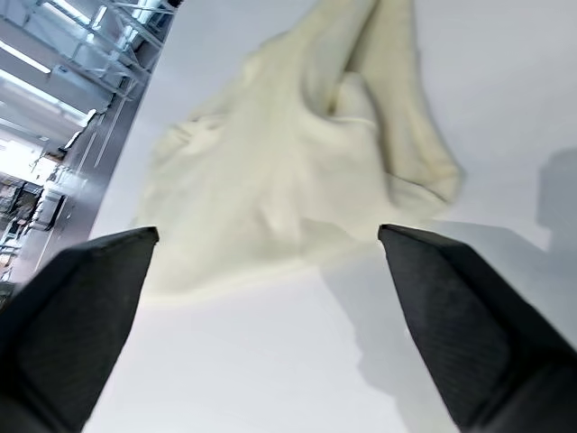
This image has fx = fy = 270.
Query: Could you estimate how much farther pixel (428, 134) is from the camera than pixel (365, 390)? Use centimeters.
Result: From the camera, pixel (428, 134) is more distant than pixel (365, 390) by 2.4 centimeters.
Query: Would you say pixel (266, 68) or pixel (212, 290) is farther from the camera?
Result: Of the pair pixel (266, 68) and pixel (212, 290), the one farther out is pixel (266, 68).
Query: How far from the camera would you say pixel (450, 127) is? Use centimeters.
Result: Along the camera's viewing axis, pixel (450, 127) is 12.9 centimeters out.
Query: what depth is pixel (129, 315) at
Use centimeters.
Result: From the viewpoint of this photo, pixel (129, 315) is 8.1 centimeters away.
